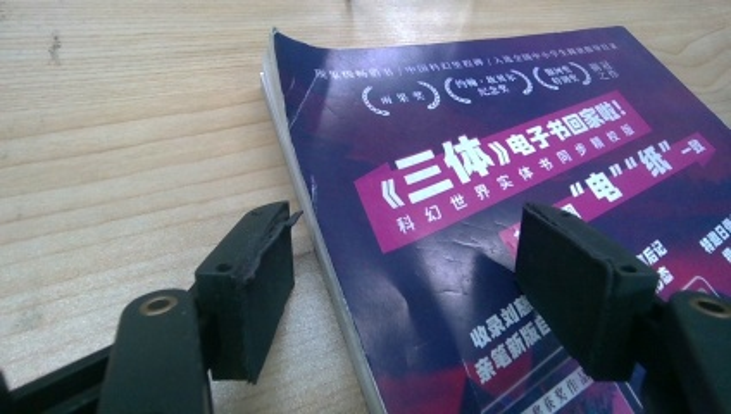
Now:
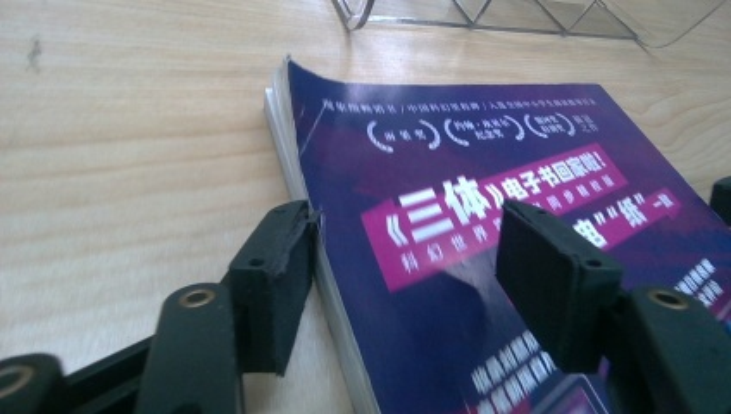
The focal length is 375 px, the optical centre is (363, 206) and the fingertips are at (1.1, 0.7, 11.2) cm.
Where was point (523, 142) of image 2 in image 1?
[531, 96]
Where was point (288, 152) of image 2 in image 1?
[280, 126]
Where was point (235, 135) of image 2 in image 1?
[236, 108]
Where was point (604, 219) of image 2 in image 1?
[620, 171]
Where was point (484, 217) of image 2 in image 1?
[487, 174]
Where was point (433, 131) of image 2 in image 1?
[433, 92]
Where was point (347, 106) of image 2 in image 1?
[341, 73]
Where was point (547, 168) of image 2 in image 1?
[557, 121]
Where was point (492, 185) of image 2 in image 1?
[495, 142]
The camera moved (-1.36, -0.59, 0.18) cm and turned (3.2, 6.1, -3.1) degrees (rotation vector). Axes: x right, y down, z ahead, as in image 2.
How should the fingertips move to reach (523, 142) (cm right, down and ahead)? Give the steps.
In image 1: (531, 96)
Lens distortion: small
Corrected for the turn = (531, 96) rotated by (-3.2, -6.1, 3.1) degrees = (488, 130)
Shift in x = 488 − 523 = -35 px
Pixels from centre = 488 − 363 = 125 px
Depth = (focal length × move right − pixels from centre × move ahead) / shift = (375 × (-1.36) − 125 × 0.18) / (-35) = (-510 − 22.5) / (-35) = -532.5 / (-35) = 15.2 cm
Right of the camera = (x − centre x) × depth / focal length = (523 − 363) × 15.2 / 375 = 6.5 cm
Down from the camera = (y − centre y) × depth / focal length = (142 − 206) × 15.2 / 375 = -2.6 cm
From the fingertips = (right, down, depth) − fingertips = (6.5, -2.6, 15.2) − (1.1, 0.7, 11.2) = (5.4, -3.3, 4.0) cm
Between the fingers? no
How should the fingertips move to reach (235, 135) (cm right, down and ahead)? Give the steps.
In image 1: (236, 108)
Lens distortion: small
Corrected for the turn = (236, 108) rotated by (-3.2, -6.1, 3.1) degrees = (197, 118)
Shift in x = 197 − 235 = -38 px
Pixels from centre = 197 − 363 = -166 px
Depth = (focal length × move right − pixels from centre × move ahead) / shift = (375 × (-1.36) − (-166) × 0.18) / (-38) = (-510 − (-29.88)) / (-38) = -480.12 / (-38) = 12.6 cm
Right of the camera = (x − centre x) × depth / focal length = (235 − 363) × 12.6 / 375 = -4.3 cm
Down from the camera = (y − centre y) × depth / focal length = (135 − 206) × 12.6 / 375 = -2.4 cm
From the fingertips = (right, down, depth) − fingertips = (-4.3, -2.4, 12.6) − (1.1, 0.7, 11.2) = (-5.4, -3.1, 1.4) cm
Between the fingers? no
